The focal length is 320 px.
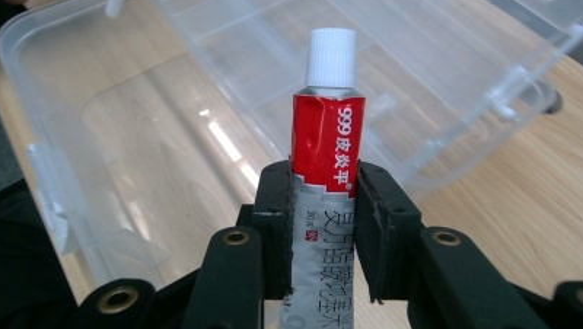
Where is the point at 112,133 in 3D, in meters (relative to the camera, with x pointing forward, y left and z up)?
(0.336, 0.189, 0.033)

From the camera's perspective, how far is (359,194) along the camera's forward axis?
9.4 cm

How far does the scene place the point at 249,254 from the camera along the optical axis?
0.066 metres

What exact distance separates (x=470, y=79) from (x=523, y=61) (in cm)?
8.3

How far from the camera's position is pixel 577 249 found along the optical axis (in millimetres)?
293

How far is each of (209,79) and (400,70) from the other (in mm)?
229

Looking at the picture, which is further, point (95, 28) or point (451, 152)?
point (95, 28)

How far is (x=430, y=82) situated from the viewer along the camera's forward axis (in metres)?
0.377

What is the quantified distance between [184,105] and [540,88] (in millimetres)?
419

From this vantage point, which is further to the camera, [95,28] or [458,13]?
[458,13]

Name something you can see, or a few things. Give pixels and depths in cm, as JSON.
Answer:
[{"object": "ointment tube", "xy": [325, 149], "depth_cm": 9.0}]

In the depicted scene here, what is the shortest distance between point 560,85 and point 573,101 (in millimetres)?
25

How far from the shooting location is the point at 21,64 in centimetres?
27.0

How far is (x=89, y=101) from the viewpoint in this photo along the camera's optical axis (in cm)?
35.4

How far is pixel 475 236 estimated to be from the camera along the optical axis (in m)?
0.297

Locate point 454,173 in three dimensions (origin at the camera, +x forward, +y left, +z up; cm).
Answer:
(32.6, -16.8, -1.0)

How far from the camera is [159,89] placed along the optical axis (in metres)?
0.364
